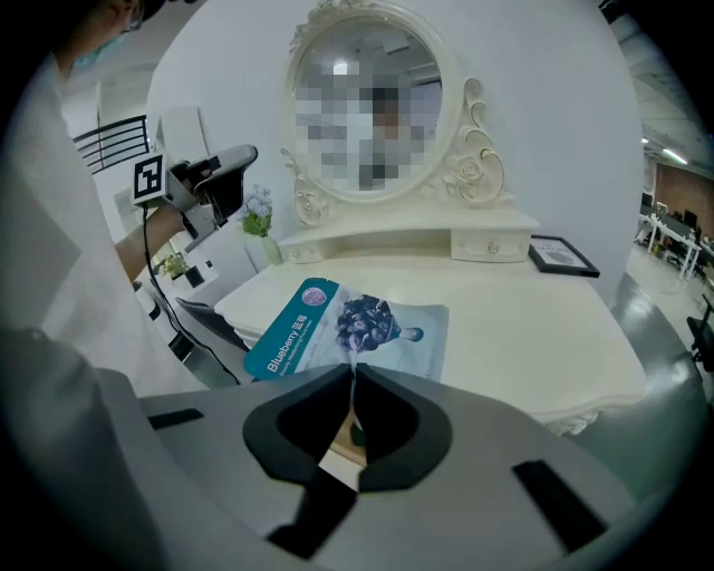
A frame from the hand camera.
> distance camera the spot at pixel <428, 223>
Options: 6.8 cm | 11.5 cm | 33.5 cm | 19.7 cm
33.5 cm
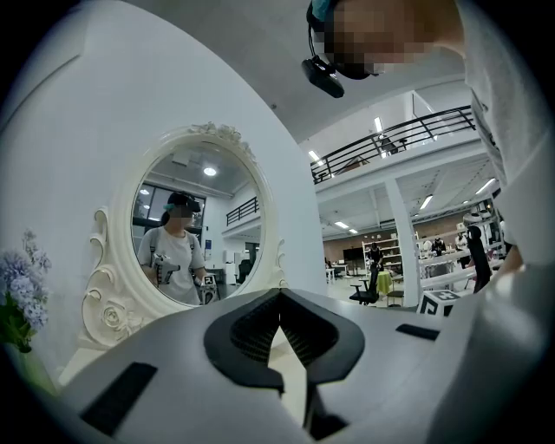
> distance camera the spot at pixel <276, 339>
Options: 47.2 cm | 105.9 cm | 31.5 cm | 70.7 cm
31.5 cm
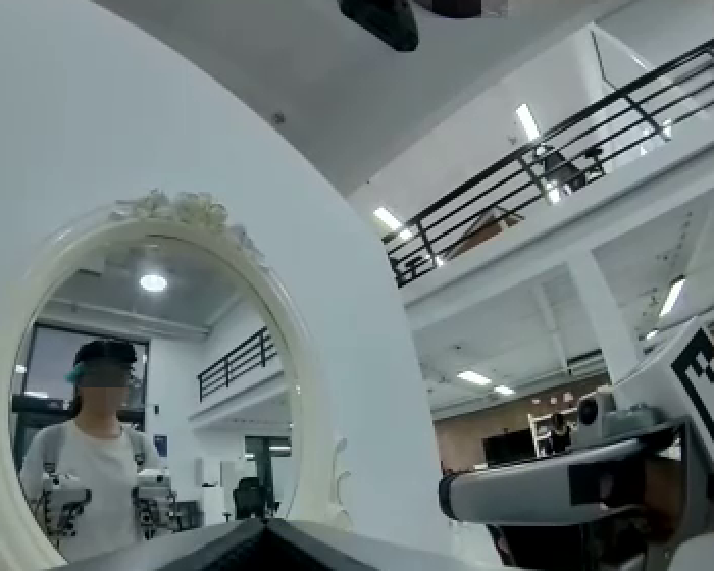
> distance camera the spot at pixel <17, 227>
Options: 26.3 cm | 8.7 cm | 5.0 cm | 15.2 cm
26.3 cm
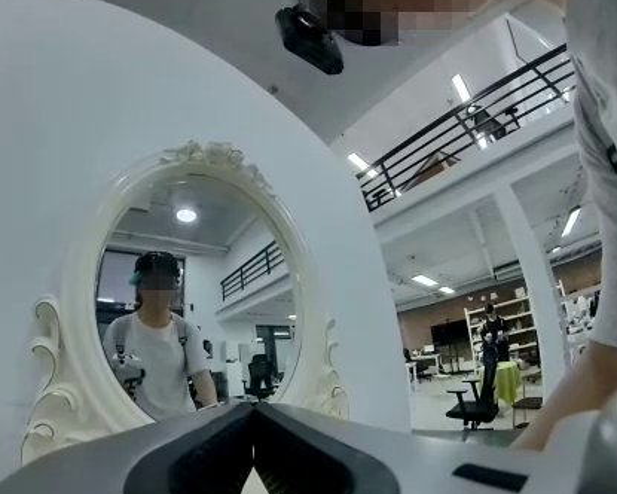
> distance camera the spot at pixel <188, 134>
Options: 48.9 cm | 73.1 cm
48.9 cm
